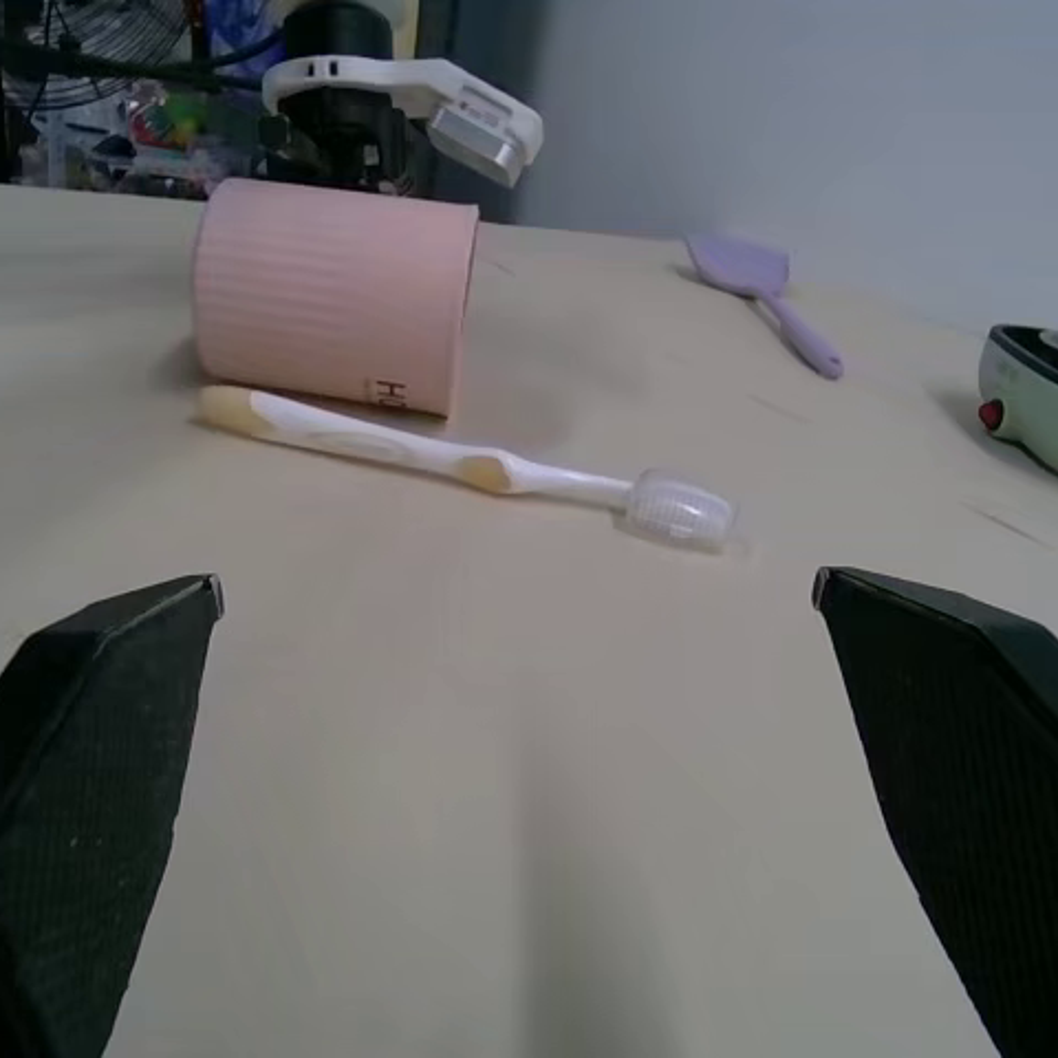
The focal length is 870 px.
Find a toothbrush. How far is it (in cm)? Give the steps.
Location: (662, 508)
Opposite edges: (204, 390), (729, 525)
Size in pixels = √((729 − 204)² + (525 − 390)²) = 542 px
True size ≈ 18.3 cm
Depth = focal length × true size / size in pixels = 870 × 18.3 / 542 = 29.4 cm
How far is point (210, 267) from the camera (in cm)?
29.8
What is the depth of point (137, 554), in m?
0.229
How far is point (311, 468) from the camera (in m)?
0.291
